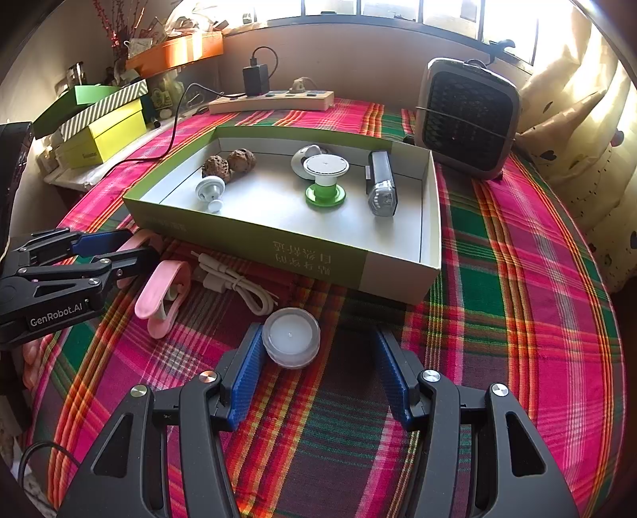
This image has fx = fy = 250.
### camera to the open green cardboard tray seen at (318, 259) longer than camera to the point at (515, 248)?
nope

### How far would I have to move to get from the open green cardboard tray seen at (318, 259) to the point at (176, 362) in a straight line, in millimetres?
about 98 mm

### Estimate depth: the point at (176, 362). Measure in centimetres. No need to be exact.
about 11 cm

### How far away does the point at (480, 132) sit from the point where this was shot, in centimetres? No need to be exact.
about 19 cm

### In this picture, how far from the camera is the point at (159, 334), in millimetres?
about 118 mm

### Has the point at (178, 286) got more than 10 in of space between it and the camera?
nope

